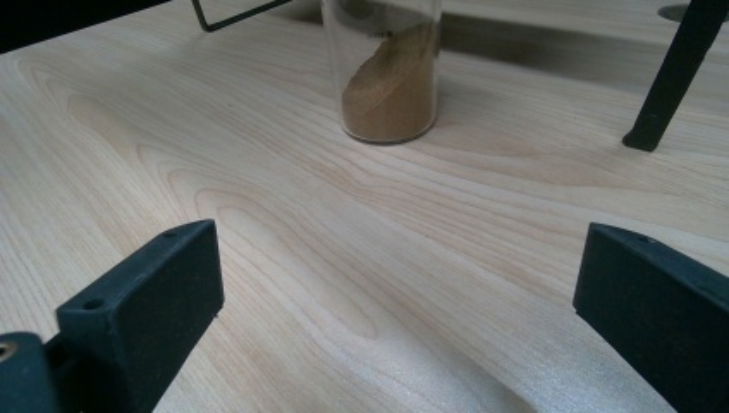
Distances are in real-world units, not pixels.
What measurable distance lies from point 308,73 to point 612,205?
0.194 metres

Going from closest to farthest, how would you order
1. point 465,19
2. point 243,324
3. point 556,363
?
point 556,363 < point 243,324 < point 465,19

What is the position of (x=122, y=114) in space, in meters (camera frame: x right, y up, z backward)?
(-0.157, 0.060, -0.242)

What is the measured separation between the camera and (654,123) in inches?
6.01

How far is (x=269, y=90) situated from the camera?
9.49 inches

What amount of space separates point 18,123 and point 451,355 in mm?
310

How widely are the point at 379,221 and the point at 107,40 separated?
0.364 meters

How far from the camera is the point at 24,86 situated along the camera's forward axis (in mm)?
291

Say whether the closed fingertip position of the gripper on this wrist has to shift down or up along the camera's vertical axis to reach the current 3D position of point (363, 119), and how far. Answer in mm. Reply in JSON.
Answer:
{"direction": "up", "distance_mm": 48}

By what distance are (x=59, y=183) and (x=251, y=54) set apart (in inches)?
6.30

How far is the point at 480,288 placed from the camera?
122 mm

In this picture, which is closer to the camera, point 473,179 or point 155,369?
point 155,369

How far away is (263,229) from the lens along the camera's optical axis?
0.153 m

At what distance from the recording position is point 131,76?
0.285m

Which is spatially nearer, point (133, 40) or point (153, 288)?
point (153, 288)

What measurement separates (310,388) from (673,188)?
0.151 meters

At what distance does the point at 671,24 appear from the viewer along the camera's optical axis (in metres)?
0.240

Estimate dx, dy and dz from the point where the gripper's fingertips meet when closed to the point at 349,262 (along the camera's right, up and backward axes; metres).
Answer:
(-0.014, -0.014, -0.024)

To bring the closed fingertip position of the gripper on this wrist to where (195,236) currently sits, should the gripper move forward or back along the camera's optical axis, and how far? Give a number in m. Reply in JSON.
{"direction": "back", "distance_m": 0.038}

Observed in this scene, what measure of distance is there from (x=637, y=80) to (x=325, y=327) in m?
0.207

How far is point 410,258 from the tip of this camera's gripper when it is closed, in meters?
0.026

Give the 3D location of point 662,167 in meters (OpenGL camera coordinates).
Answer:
(0.122, 0.016, -0.151)

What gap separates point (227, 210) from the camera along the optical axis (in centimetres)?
16.3

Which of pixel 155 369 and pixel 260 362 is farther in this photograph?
pixel 260 362

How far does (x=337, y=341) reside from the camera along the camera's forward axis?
11.5 centimetres

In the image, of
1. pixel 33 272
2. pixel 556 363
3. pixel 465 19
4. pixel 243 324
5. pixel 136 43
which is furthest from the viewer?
pixel 136 43

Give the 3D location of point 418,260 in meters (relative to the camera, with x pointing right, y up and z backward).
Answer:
(0.019, -0.019, -0.133)
